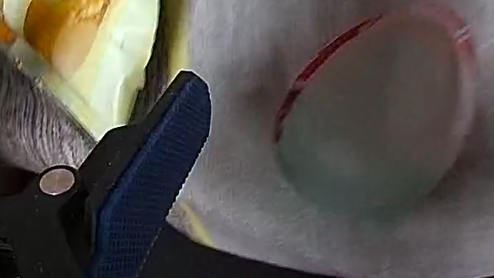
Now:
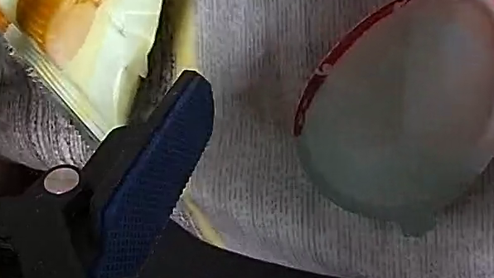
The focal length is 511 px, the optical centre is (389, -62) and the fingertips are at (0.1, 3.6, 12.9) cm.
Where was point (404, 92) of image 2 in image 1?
[370, 104]
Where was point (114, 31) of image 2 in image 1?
[115, 47]
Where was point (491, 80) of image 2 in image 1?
[450, 96]
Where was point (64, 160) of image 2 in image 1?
[64, 162]
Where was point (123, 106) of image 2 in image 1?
[123, 115]
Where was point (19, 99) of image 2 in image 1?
[24, 108]
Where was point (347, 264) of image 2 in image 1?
[326, 261]
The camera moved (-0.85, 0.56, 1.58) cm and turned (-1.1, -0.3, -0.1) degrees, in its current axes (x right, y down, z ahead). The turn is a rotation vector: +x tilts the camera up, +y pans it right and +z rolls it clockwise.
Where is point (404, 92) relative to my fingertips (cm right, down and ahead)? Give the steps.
In image 1: (370, 104)
Lens distortion: small
Without the rotation = (370, 104) rotated by (1.1, 0.3, 0.1) degrees = (373, 93)
Shift in x = 373 - 404 = -31 px
Pixels from centre = 373 - 389 = -16 px
Depth = (focal length * move right - pixels from centre * move ahead) / shift = (511 * (-0.85) - (-16) * 1.58) / (-31) = (-434.35 - (-25.28)) / (-31) = -409.07 / (-31) = 13.2 cm
Right of the camera = (x - centre x) * depth / focal length = (404 - 389) * 13.2 / 511 = 0.4 cm
Down from the camera = (y - centre y) * depth / focal length = (92 - (-62)) * 13.2 / 511 = 4.0 cm
Offset = (right, down, depth) - fingertips = (0.4, 4.0, 13.2) - (0.1, 3.6, 12.9) = (0.3, 0.4, 0.3) cm
Is that point where the fingertips would close? yes
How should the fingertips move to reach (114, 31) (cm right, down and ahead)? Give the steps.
In image 1: (115, 47)
Lens distortion: too large to triangulate
Estimated depth ~ 14.6 cm
Right of the camera ~ -8.9 cm
Down from the camera ~ 3.0 cm
Offset = (right, down, depth) - fingertips = (-8.9, 3.0, 14.6) - (0.1, 3.6, 12.9) = (-9.0, -0.6, 1.7) cm
Is that point where the fingertips would close? no
